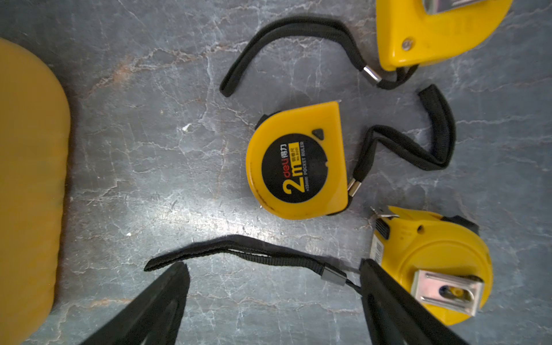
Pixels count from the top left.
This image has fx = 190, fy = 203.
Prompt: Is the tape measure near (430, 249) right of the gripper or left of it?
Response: Right.

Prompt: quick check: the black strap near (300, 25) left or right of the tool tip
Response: Right.

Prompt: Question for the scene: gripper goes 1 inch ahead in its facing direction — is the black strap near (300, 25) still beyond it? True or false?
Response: True.

